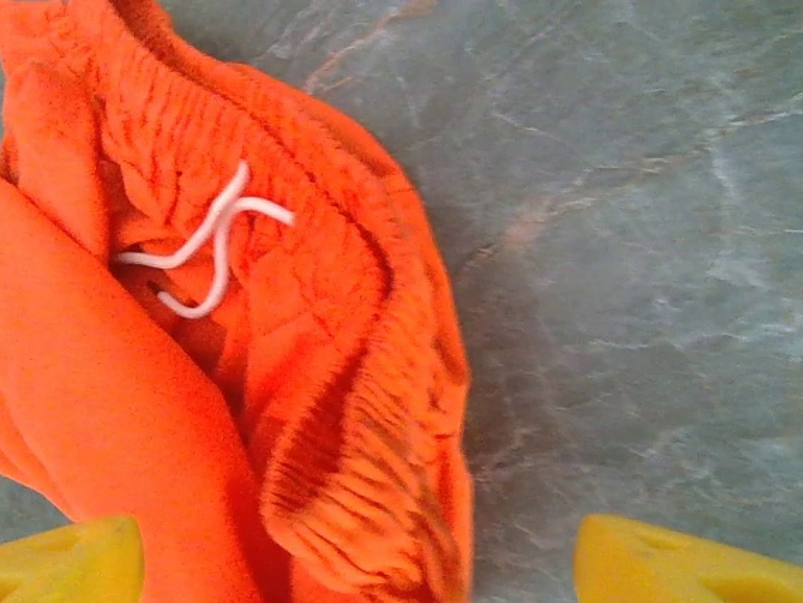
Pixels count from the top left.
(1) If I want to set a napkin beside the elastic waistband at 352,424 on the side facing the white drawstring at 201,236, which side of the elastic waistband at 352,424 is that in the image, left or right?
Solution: Left.
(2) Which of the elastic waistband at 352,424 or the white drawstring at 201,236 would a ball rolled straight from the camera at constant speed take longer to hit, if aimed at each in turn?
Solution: The white drawstring.
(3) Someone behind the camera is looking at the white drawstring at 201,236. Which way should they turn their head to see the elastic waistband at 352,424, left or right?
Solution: Right.
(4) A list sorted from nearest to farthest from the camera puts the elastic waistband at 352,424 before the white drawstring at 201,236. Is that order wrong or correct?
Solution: Correct.
